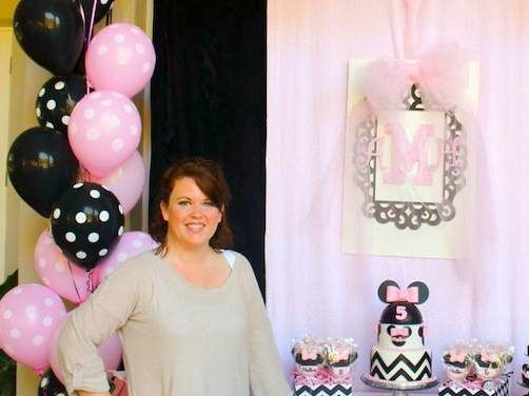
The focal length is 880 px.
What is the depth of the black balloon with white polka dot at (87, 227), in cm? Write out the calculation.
Edge pixels: (110, 191), (64, 255)
True size ≈ 25.2 cm
Size in pixels = √((110 - 64)² + (255 - 191)²) = 79 px
Depth = focal length × true size / size in pixels = 880 × 25.2 / 79 = 280.7 cm
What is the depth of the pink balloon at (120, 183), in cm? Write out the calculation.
Edge pixels: (101, 186), (140, 154)
True size ≈ 17.5 cm
Size in pixels = √((140 - 101)² + (186 - 154)²) = 50 px
Depth = focal length × true size / size in pixels = 880 × 17.5 / 50 = 308.0 cm
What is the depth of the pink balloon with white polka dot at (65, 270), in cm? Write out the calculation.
Edge pixels: (36, 243), (86, 298)
True size ≈ 25.1 cm
Size in pixels = √((86 - 36)² + (298 - 243)²) = 74 px
Depth = focal length × true size / size in pixels = 880 × 25.1 / 74 = 298.5 cm
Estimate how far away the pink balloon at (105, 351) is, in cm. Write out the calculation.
Edge pixels: (49, 349), (121, 349)
True size ≈ 23.9 cm
Size in pixels = 121 - 49 = 72 px
Depth = focal length × true size / size in pixels = 880 × 23.9 / 72 = 292.1 cm
